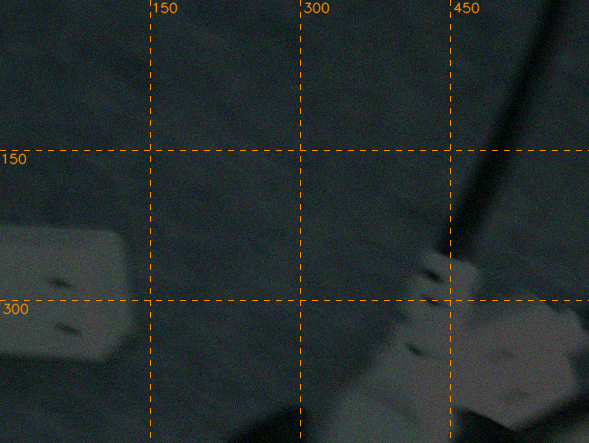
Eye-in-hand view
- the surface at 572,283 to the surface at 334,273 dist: 7 cm.
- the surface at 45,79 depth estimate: 21 cm.
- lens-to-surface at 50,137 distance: 21 cm.
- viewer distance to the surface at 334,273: 22 cm.
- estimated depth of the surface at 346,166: 21 cm.
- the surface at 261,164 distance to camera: 21 cm.
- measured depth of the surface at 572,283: 21 cm.
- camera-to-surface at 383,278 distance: 21 cm.
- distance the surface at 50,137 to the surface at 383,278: 10 cm.
